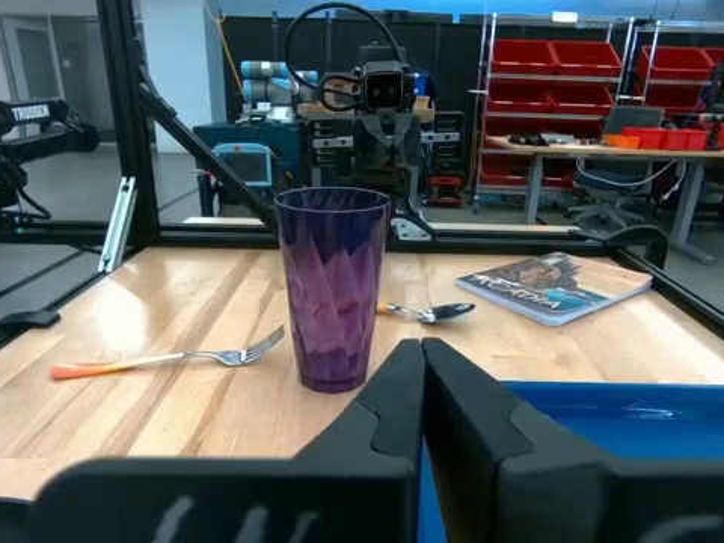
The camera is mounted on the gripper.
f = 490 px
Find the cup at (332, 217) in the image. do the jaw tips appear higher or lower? lower
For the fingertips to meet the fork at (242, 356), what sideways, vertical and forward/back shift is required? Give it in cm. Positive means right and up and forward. -12.9, -17.3, 29.7
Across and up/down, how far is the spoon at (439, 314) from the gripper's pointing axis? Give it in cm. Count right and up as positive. 6.3, -16.8
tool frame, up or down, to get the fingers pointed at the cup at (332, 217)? down
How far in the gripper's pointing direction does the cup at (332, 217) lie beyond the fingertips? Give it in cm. 23.5
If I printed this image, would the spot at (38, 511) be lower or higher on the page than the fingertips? lower
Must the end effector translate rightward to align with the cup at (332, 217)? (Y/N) N
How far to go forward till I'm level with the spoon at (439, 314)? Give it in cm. 37.7
